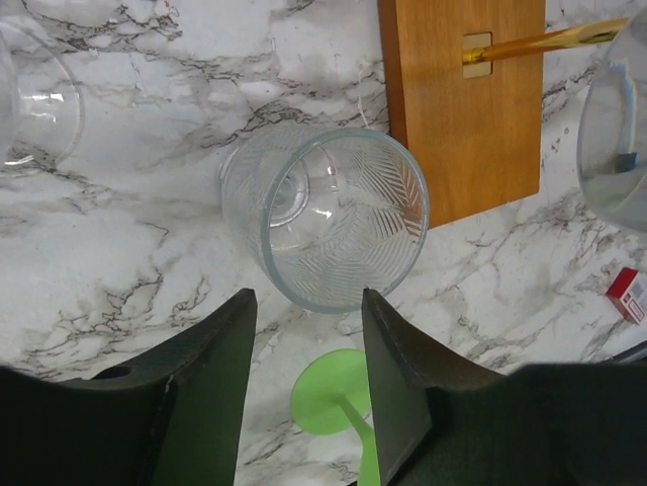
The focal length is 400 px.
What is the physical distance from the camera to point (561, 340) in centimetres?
41.9

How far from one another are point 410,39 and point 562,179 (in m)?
0.209

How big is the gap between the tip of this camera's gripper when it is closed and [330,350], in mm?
157

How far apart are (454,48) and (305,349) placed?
0.223m

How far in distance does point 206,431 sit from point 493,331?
337 millimetres

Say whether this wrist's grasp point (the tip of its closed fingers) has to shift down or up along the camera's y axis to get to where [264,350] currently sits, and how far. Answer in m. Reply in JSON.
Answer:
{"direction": "down", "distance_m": 0.052}

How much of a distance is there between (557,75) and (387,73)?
6.44 inches

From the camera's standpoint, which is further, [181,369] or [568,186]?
[568,186]

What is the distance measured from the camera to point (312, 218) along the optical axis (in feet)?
0.777

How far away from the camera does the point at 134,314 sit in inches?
9.02

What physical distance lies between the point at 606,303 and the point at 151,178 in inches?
18.64

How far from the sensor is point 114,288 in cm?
22.1

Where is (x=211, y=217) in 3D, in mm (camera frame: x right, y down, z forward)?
(-68, -18, 233)

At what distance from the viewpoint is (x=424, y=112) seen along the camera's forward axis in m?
0.249

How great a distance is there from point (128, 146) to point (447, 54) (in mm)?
195

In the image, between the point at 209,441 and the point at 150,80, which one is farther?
the point at 150,80

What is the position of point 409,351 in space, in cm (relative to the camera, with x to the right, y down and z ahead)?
(1.8, 2.3, 8.7)

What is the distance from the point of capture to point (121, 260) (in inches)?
8.60

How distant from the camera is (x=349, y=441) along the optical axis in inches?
12.96

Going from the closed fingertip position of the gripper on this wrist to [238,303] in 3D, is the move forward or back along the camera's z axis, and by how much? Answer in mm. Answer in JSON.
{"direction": "back", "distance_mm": 22}

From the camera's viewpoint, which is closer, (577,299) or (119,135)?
(119,135)

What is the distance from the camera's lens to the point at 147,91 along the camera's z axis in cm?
20.2

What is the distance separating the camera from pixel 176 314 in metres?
0.240

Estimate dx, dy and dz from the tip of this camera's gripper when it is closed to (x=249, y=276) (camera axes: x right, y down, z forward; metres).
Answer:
(-0.043, 0.000, 0.103)

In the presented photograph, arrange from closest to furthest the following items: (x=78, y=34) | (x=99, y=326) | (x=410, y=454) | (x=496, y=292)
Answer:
(x=410, y=454), (x=78, y=34), (x=99, y=326), (x=496, y=292)

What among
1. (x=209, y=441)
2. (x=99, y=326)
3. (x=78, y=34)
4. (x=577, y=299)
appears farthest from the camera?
(x=577, y=299)

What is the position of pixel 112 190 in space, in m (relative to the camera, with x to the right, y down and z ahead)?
(-0.113, -0.030, 0.208)
